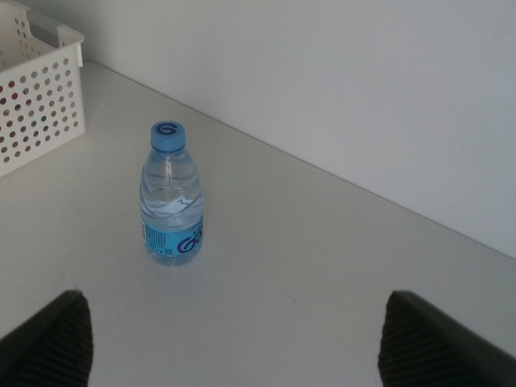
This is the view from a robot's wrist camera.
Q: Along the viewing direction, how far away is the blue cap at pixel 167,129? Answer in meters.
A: 0.452
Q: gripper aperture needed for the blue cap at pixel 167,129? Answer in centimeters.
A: 3.1
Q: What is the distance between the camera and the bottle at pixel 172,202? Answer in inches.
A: 18.5
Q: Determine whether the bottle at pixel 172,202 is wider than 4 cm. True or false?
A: True.
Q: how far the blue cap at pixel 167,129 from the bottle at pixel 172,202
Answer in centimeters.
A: 7.1
